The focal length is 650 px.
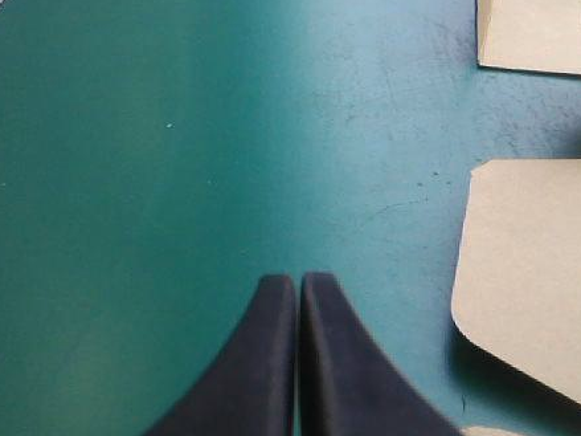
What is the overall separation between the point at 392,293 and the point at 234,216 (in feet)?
0.348

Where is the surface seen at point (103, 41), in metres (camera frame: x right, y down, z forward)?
(-0.161, -0.152, 0.555)

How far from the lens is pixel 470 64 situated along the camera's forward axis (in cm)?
49.1

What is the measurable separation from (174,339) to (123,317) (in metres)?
0.032

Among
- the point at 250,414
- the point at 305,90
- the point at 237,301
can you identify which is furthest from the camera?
the point at 305,90

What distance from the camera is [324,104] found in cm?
46.6

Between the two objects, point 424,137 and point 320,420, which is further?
point 424,137

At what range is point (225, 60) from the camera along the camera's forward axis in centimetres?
52.0

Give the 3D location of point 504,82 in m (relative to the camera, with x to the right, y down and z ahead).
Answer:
(0.156, -0.099, 0.470)

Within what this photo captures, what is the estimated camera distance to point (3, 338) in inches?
13.39

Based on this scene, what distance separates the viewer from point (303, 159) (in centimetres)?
42.3

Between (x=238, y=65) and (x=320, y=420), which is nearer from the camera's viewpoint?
(x=320, y=420)

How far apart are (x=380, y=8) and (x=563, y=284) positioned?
0.323m

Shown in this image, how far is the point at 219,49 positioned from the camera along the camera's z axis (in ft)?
1.749

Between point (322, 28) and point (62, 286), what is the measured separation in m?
0.310

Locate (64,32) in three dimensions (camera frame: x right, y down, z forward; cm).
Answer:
(-20.1, -16.5, 57.2)

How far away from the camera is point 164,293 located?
0.353m

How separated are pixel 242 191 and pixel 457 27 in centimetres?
25.6

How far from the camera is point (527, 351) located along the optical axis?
309 millimetres

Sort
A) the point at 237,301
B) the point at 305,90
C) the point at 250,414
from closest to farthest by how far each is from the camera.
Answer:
the point at 250,414, the point at 237,301, the point at 305,90

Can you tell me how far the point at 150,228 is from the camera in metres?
0.388

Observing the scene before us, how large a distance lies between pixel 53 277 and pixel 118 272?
0.035 metres

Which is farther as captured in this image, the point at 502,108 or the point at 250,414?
the point at 502,108
